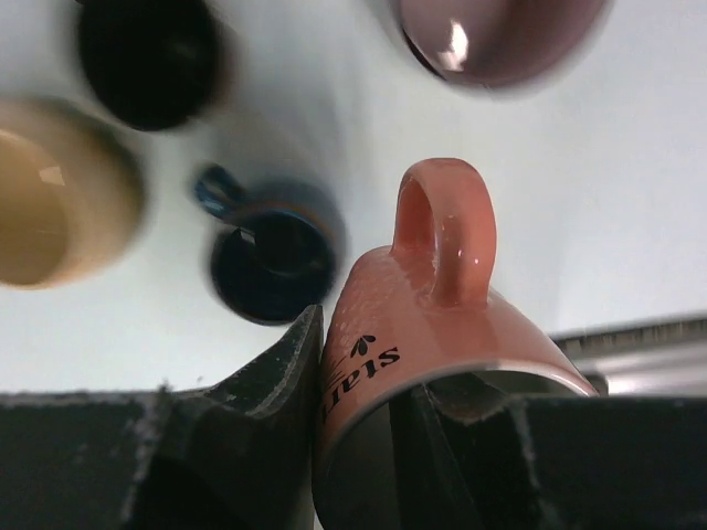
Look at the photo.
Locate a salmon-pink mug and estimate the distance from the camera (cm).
x=442, y=298, 10.7 cm
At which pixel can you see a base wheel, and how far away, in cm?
Not in the image.
